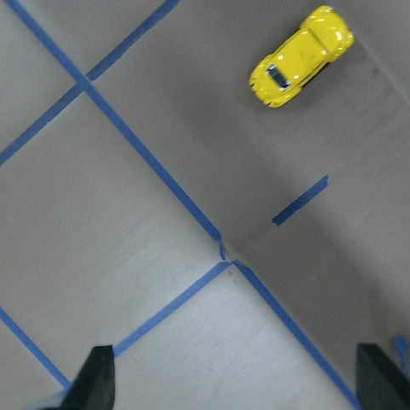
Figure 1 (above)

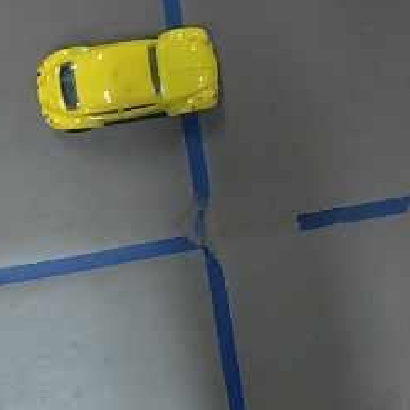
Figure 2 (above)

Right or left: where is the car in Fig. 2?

left

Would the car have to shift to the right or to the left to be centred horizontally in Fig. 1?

left

